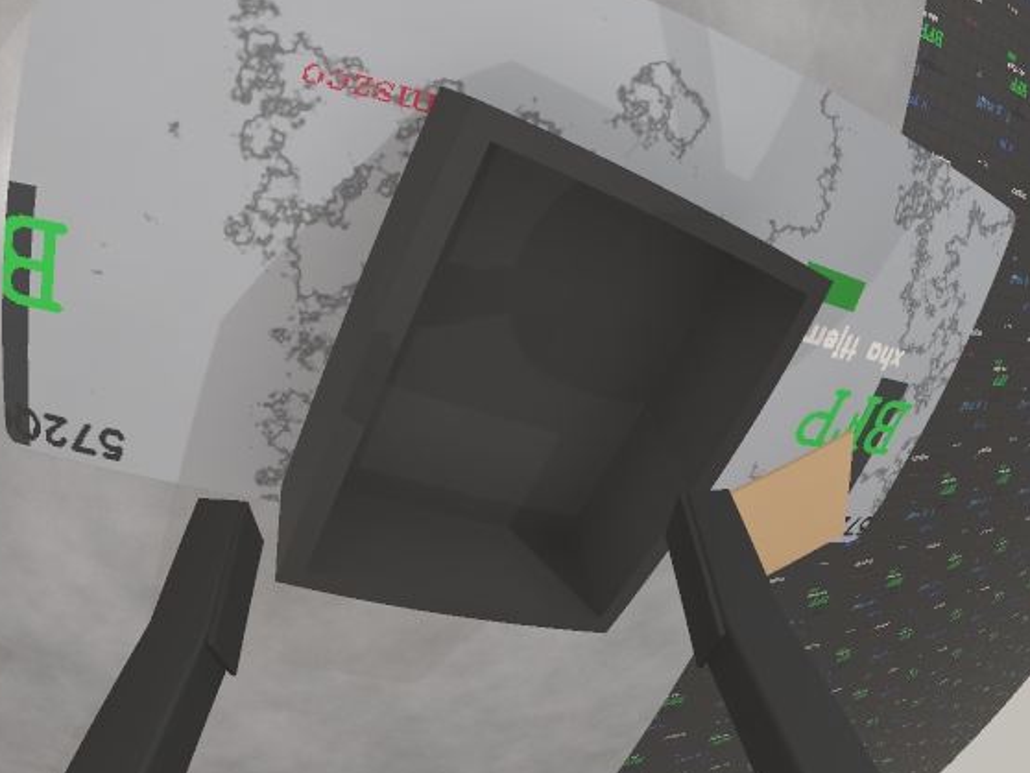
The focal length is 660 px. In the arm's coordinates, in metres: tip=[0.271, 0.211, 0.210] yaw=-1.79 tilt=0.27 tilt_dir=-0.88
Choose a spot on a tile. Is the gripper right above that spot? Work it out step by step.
Tile: at (798, 504)
Spot straight below the gripper: (402, 298)
Error right in the picture: about 0.196 m
Error up in the picture: about -0.131 m
Picture right, in the arm's axes = (cos(yaw), sin(yaw)) = (cos(-1.79), sin(-1.79)) = (-0.217, -0.976)
Picture up, in the arm's axes = (-sin(yaw), cos(yaw)) = (0.976, -0.217)
Move = error right * picture right + error up * picture up = 0.196 * (-0.217, -0.976) + (-0.131) * (0.976, -0.217) = (-0.170, -0.163) m
New position = tip + move = (0.271, 0.211) + (-0.170, -0.163) = (0.101, 0.048) m
Distance to move = sqrt((-0.170)^2 + (-0.163)^2) = 0.236 m
Lined up (within 0.02 m)? 0.236 >= 0.02, so no
